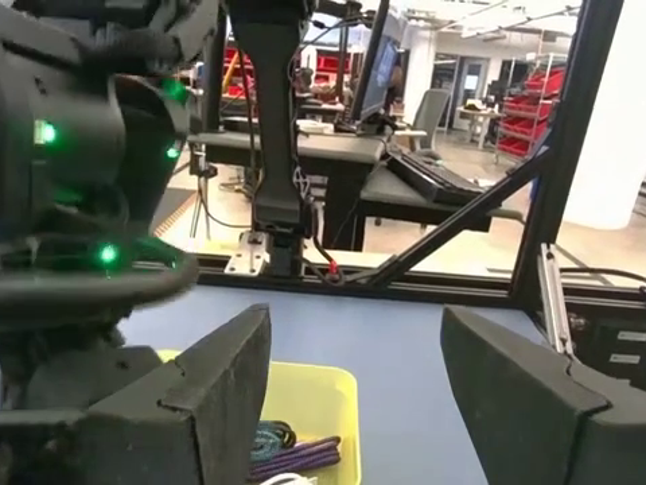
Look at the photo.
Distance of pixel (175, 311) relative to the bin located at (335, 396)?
28.4 cm

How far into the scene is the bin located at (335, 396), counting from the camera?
37.5 cm

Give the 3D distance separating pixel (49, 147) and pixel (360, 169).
89.4 cm

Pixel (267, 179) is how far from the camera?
56.0 cm

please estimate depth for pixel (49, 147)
14.5 cm

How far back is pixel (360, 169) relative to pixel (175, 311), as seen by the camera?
44.3 cm

